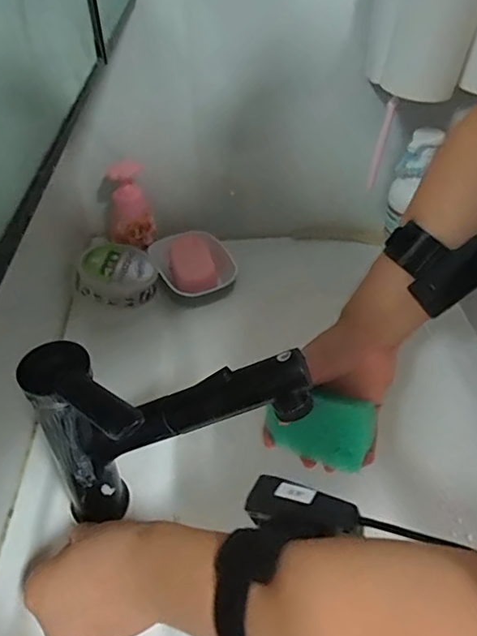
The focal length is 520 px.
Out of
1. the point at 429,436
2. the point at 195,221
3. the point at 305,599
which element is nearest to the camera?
the point at 305,599

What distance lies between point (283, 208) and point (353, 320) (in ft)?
1.396

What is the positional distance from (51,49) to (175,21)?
11.91 inches

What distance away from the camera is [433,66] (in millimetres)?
500

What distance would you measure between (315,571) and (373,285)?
0.884ft

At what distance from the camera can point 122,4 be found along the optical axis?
0.494m

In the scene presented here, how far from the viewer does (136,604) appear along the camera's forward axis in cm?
32.0

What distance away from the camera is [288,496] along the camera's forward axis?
0.326m

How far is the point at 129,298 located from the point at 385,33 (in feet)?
1.321

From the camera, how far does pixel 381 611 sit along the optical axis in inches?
8.84

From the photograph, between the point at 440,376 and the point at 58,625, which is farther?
the point at 440,376

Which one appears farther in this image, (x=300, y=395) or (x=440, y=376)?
(x=440, y=376)

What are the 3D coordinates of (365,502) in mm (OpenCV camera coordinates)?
(134, 194, 552)

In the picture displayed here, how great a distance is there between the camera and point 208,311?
2.087ft

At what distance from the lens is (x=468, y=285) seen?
39.9 centimetres

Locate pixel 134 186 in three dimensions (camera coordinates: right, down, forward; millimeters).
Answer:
(-133, -167, 653)

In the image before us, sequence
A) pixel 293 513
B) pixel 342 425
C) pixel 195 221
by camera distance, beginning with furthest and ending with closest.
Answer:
pixel 195 221 → pixel 342 425 → pixel 293 513

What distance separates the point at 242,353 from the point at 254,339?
2.3 centimetres

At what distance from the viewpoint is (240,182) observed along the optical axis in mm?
795

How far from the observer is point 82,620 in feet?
1.083

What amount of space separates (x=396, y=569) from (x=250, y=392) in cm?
14.4

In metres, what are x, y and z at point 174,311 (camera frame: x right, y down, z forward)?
(-0.078, -0.008, 0.626)

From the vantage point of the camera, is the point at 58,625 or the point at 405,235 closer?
the point at 58,625
